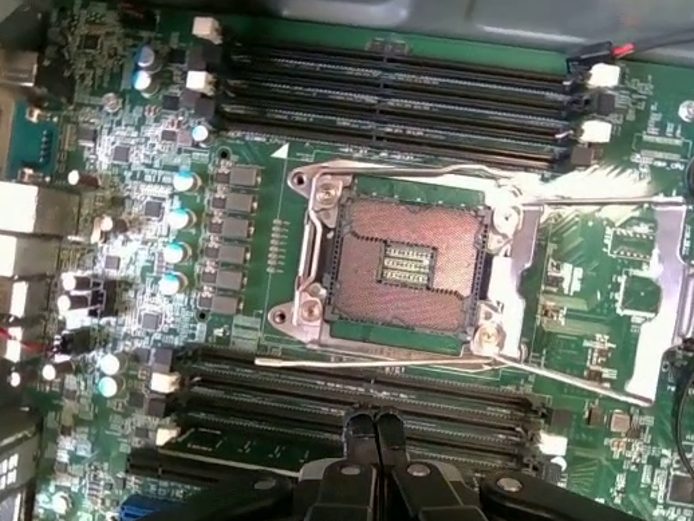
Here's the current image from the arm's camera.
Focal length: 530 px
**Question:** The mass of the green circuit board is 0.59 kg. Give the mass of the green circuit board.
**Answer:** 0.59 kg

**Question:** Depth of the spot at column 48, row 67 from the viewer? In mm, please.
**Answer:** 201 mm

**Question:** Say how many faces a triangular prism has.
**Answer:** A triangular prism has five faces.

**Question:** The spot at column 118, row 352 is how far from the camera? In mm, please.
**Answer:** 213 mm

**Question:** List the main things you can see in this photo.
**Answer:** There is a green circuit board, an open processor socket with its metal frame, rows of black memory slots, some cables and a black gripper.

**Question:** The empty processor socket at column 403, row 267 is how far from the camera? In mm, please.
**Answer:** 211 mm

**Question:** Estimate the real-world distance between the empty processor socket at column 403, row 267 and the spot at column 118, row 352. In mm, please.
**Answer:** 122 mm

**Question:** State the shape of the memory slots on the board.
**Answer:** They are long, narrow and straight.

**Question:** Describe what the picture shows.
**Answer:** A black gripper is held over a green computer motherboard whose processor socket is open.

